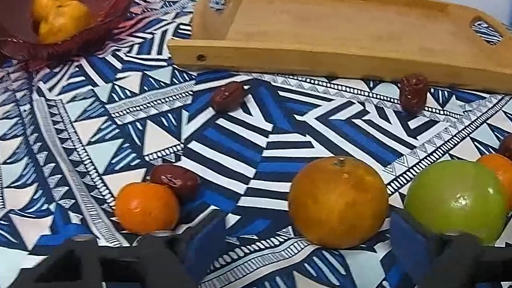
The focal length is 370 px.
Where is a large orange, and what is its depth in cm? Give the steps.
Pixel: (338, 201)
Edges: (288, 203), (388, 203)
Apparent size = 388 - 288 = 100 px
Real size: about 5.0 cm
Depth = focal length * real size / apparent size = 370 * 5.0 / 100 = 18.5 cm
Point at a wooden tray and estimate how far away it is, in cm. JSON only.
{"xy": [273, 27], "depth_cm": 39.2}
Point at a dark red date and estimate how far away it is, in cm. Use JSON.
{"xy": [415, 87], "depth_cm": 27.9}
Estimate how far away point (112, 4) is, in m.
0.398
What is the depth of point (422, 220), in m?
0.172
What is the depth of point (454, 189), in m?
0.168
